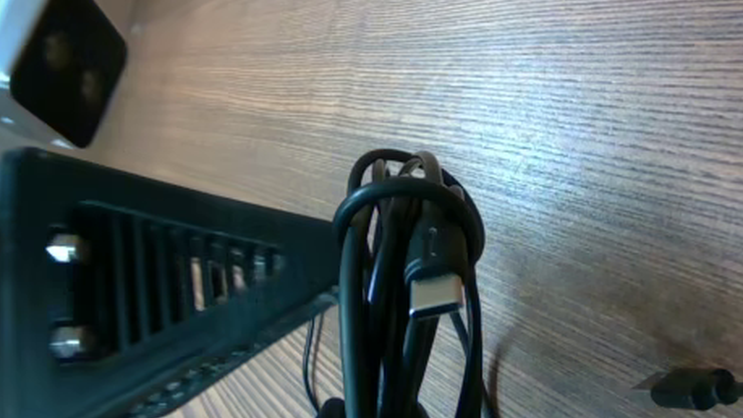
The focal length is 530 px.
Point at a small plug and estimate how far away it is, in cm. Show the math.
Pixel: (683, 388)
Edges: (685, 408), (687, 367)
Size in the image = sqrt((687 - 685)**2 + (408 - 367)**2) = 41 px
Real size ~ 1.2 cm
Distance from the camera = focal length * real size / size in the image = 530 * 1.2 / 41 = 15.5 cm
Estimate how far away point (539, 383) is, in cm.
20.1
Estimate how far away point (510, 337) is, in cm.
21.4
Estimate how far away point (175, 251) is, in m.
0.128
